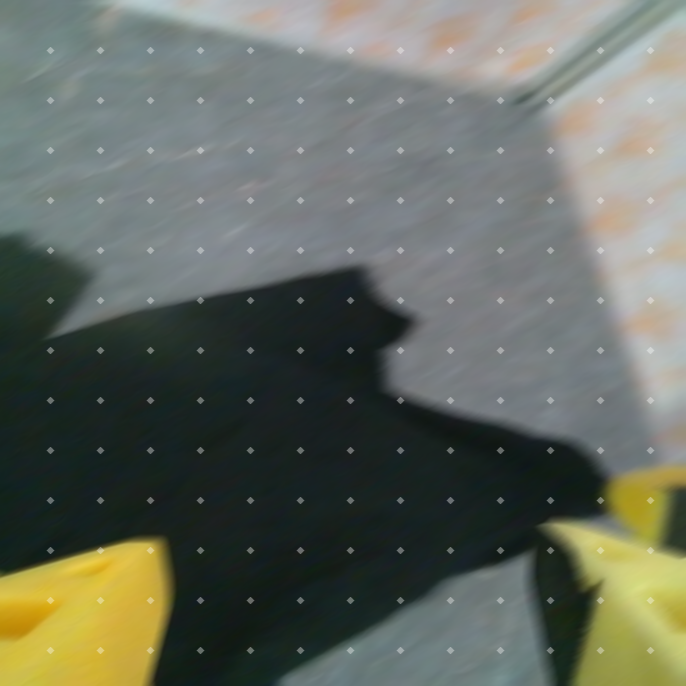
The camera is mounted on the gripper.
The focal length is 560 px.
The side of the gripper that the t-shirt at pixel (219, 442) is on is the left.
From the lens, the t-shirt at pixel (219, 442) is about 36.3 cm away.
